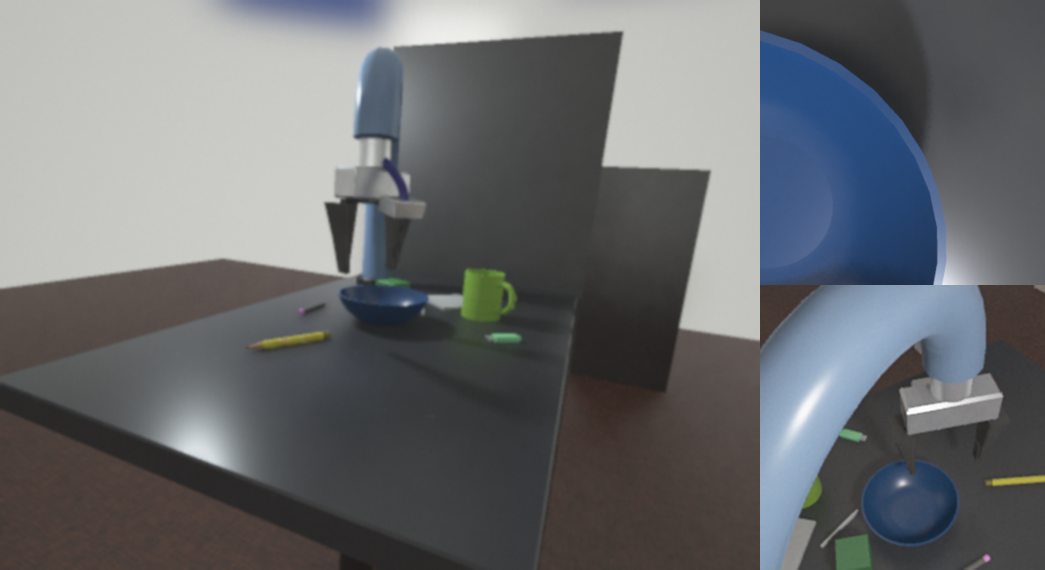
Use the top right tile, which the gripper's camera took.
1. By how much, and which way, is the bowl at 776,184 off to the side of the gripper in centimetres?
left: 5
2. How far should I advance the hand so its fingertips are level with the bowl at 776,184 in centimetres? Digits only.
9
